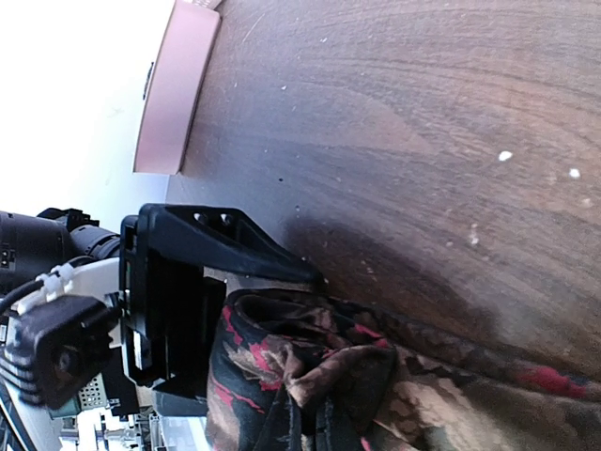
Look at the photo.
[request] What depth would a depth sensor at the camera report for the surface at (66, 59)? No need to be exact. Tell me briefly.
[reply] Depth: 48 cm.
[request] What depth would a depth sensor at the camera report for the surface at (60, 103)? No need to be exact. Tell me briefly.
[reply] Depth: 52 cm.
[request] What depth would a depth sensor at the camera report for the surface at (97, 59)? No need to be exact. Tell me briefly.
[reply] Depth: 52 cm.
[request] What depth would a depth sensor at the camera report for the surface at (414, 53)? No need to be exact. Tell me briefly.
[reply] Depth: 11 cm.
[request] What depth would a depth sensor at the camera report for the surface at (234, 318)? No need to be exact. Tell me briefly.
[reply] Depth: 10 cm.
[request] What depth would a depth sensor at the camera report for the surface at (117, 390)? No need to be exact. Tell me briefly.
[reply] Depth: 75 cm.
